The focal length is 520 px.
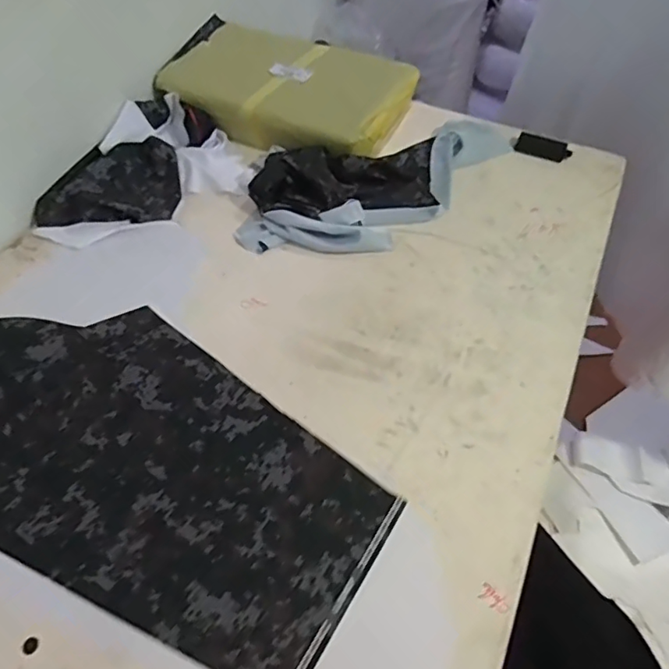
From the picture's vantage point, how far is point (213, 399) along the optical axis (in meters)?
0.627

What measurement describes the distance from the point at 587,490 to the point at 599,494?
29mm

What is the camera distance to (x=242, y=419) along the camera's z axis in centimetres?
61.0

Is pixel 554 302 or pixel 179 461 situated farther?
pixel 554 302

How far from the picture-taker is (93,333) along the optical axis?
680mm

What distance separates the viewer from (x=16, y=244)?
30.24 inches

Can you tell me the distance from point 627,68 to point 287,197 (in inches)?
31.71

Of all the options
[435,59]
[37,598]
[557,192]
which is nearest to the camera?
[37,598]

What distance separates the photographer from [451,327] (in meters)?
0.702

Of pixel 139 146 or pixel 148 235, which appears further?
pixel 139 146

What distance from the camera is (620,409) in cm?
173.6

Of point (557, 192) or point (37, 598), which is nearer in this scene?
point (37, 598)

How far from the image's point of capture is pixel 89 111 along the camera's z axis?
0.924m

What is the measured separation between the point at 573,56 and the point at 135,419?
116.0cm

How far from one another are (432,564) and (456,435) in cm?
14.2

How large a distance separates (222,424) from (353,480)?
0.165 meters

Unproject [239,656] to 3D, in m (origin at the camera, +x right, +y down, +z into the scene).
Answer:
(-0.085, 0.287, 0.468)

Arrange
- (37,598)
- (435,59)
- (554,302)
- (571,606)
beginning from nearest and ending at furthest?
(37,598) < (571,606) < (554,302) < (435,59)

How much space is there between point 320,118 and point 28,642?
82.8 centimetres

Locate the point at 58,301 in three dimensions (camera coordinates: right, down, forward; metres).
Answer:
(-0.381, -0.046, 0.723)

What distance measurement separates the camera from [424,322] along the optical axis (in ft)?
2.301

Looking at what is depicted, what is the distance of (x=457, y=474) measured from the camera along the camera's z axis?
22.84 inches

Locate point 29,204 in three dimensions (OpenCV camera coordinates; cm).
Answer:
(-46.1, -19.6, 79.2)
